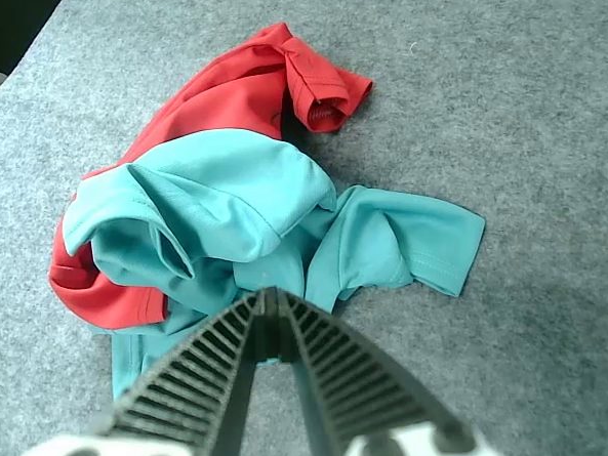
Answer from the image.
The teal shirt @ (234, 201) is how far from the red shirt @ (234, 89)?
(A) 0.146 metres
(B) 0.082 metres
B

What distance separates the teal shirt @ (234, 201) from the camera?
(A) 0.140 metres
(B) 0.254 metres
B

Is the surface at (79, 273) at less than 0.17 metres from the camera?
(A) No
(B) Yes
A

